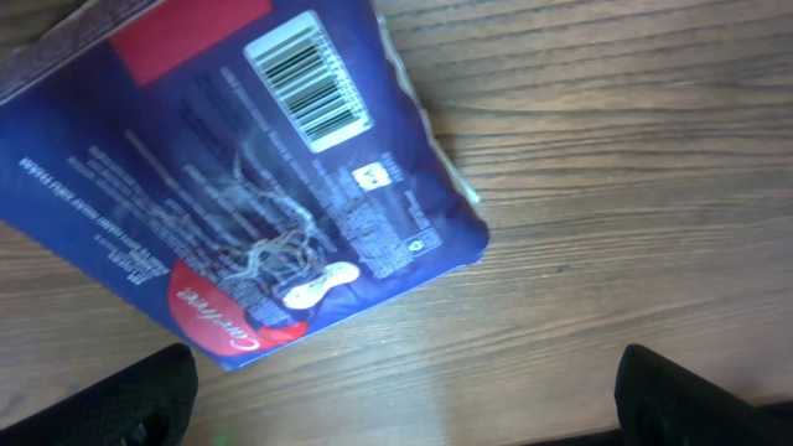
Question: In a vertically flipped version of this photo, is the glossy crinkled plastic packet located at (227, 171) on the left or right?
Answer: Left

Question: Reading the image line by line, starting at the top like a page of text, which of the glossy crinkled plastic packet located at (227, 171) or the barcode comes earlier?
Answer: The barcode

